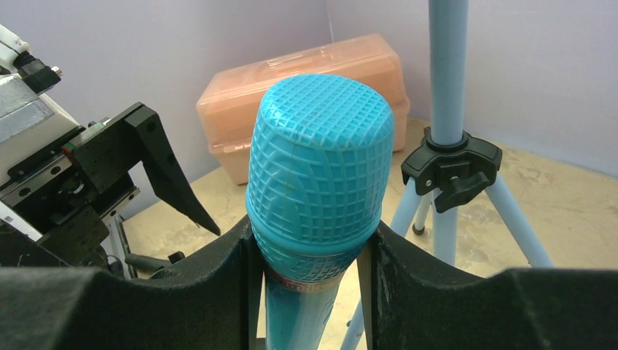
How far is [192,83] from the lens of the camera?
75.1cm

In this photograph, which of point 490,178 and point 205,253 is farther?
point 490,178

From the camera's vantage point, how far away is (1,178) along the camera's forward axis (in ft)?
0.593

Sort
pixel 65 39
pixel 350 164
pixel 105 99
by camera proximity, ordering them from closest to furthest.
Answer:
pixel 350 164
pixel 65 39
pixel 105 99

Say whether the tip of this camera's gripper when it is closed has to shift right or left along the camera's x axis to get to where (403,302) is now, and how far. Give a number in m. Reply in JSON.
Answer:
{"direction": "right", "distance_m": 0.021}

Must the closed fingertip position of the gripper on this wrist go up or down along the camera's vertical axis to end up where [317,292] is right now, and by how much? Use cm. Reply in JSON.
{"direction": "down", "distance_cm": 2.6}

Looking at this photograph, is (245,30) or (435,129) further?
(245,30)

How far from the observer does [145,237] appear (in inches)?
26.54

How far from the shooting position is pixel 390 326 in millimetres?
81

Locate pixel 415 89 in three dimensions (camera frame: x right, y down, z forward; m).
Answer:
(0.244, -0.222, 0.770)

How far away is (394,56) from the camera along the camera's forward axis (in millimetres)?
583

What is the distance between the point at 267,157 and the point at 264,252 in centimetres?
3.9

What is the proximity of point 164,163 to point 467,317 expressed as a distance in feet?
0.805

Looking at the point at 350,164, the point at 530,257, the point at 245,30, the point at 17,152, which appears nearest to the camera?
the point at 350,164

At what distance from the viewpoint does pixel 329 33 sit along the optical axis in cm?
92.0

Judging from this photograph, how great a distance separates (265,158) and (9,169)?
0.631 ft

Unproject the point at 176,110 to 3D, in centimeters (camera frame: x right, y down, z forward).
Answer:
(-33.1, -16.7, 75.4)

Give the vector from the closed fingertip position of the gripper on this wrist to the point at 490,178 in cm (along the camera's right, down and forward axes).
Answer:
(11.2, -1.6, 4.7)

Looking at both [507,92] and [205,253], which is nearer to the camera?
[205,253]

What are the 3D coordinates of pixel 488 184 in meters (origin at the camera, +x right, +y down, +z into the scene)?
(0.104, 0.003, 0.188)

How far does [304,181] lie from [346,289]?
1.389ft

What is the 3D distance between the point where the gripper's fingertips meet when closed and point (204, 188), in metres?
0.671

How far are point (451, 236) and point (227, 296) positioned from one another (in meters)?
0.225

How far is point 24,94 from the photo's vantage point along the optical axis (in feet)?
0.523

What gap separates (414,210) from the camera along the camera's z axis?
220 millimetres

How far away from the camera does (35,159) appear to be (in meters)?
0.191

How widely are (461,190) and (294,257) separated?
0.134 m
